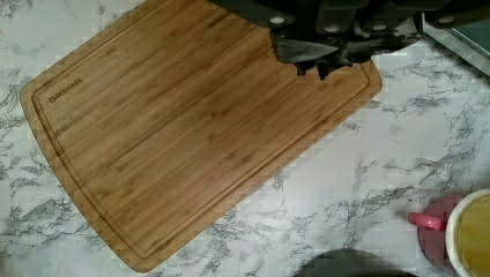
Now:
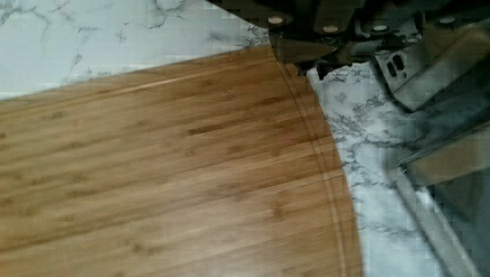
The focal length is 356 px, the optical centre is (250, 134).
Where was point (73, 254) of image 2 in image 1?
[170, 136]
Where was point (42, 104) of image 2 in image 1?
[95, 49]
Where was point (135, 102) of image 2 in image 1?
[161, 20]
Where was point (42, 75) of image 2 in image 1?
[82, 32]
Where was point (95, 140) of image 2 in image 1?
[146, 57]
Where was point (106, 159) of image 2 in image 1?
[161, 67]
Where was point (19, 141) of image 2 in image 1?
[92, 80]
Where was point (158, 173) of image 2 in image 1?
[202, 61]
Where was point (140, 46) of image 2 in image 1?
out of view
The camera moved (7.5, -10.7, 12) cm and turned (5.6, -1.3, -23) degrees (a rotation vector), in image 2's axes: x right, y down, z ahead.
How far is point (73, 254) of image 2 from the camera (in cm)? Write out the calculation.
In image 1: (170, 136)
Lens distortion: small
Without the rotation = (170, 136) rotated by (-5.6, 1.3, 23) degrees = (177, 140)
Shift in y = 140 − 254 = -114 px
Pixels from centre = 140 − 134 = 6 px
Depth = (focal length × move down − pixels from centre × move ahead) / shift = (356 × (-10.7) − 6 × 12) / (-114) = (-3809.2 − 72) / (-114) = -3881.2 / (-114) = 34.0 cm
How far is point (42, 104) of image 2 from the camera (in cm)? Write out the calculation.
In image 1: (95, 49)
Lens distortion: small
Without the rotation = (95, 49) rotated by (-5.6, 1.3, 23) degrees = (145, 35)
Shift in x = 145 − 42 = 103 px
Pixels from centre = 145 − 250 = -105 px
Depth = (focal length × move right − pixels from centre × move ahead) / shift = (356 × 7.5 − (-105) × 12) / 103 = (2670 − (-1260)) / 103 = 3930 / 103 = 38.2 cm
